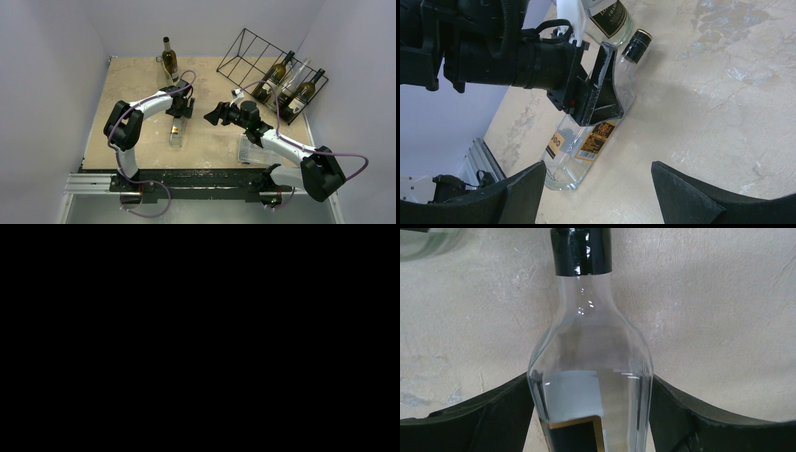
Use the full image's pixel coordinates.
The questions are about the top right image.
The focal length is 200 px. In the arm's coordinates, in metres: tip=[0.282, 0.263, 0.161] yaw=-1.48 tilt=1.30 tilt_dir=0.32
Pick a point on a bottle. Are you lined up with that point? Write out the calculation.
Bottle: pixel (586, 140)
Spot straight below the gripper: (674, 187)
Gap right in the image ≈ -0.108 m
Gap up in the image ≈ 0.075 m
Image right, in the arm's axes = (cos(yaw), sin(yaw)) = (cos(-1.48), sin(-1.48)) = (0.091, -0.996)
Image up, in the arm's axes = (-sin(yaw), cos(yaw)) = (0.996, 0.091)
Move = gap right · image right + gap up · image up = -0.108 · (0.091, -0.996) + 0.075 · (0.996, 0.091) = (0.065, 0.114) m
Target = tip + move = (0.282, 0.263) + (0.065, 0.114) = (0.347, 0.377) m
Distance to move = √(0.065² + 0.114²) = 0.131 m
Lined up (within 0.02 m)? 0.131 ≥ 0.02, so no
